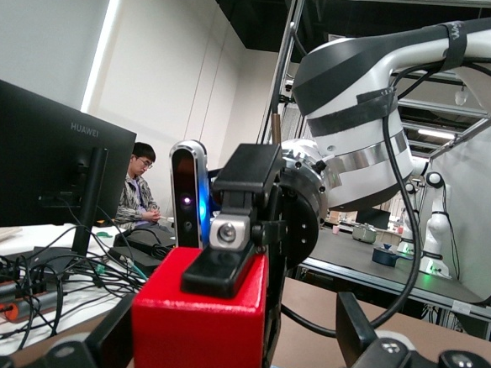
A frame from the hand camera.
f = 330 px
Find the block. Give the pixel, then the depth in cm. -> (199,327), 12 cm
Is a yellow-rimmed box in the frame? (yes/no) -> No
